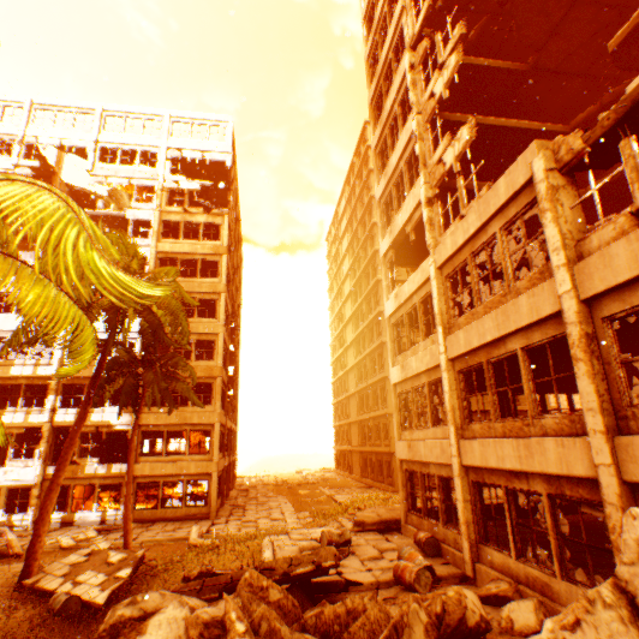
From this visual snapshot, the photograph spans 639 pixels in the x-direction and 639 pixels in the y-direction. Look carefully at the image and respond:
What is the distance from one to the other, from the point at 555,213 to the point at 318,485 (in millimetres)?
33965

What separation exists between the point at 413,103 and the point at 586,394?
12.5 meters

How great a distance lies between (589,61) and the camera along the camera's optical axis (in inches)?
631

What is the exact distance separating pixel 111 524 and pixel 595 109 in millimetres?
30785

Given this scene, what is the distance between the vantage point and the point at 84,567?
12.3 meters

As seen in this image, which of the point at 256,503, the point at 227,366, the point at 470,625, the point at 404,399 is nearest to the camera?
the point at 470,625

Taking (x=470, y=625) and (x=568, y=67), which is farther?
(x=568, y=67)

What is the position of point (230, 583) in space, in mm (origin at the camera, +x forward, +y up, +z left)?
(8105, -5691, 1923)

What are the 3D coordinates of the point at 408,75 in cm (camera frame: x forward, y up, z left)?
(1518, 943, -347)

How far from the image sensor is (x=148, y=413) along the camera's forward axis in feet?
79.1

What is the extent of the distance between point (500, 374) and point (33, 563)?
1808 cm

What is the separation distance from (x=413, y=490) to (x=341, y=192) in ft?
147

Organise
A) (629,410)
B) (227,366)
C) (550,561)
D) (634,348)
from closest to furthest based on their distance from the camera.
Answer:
(629,410)
(550,561)
(634,348)
(227,366)

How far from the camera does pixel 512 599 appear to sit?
7.91 meters

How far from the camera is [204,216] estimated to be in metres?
29.1

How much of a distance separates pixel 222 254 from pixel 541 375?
21.5 metres

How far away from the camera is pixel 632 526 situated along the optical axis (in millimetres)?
4041

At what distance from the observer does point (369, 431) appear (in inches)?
1512

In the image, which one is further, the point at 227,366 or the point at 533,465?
the point at 227,366

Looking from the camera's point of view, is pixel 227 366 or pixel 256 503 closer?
pixel 256 503

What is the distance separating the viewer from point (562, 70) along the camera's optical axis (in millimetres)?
16341

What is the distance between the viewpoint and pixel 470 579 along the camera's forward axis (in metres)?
10.0

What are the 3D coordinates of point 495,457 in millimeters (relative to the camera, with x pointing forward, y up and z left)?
(9133, -3307, -4218)
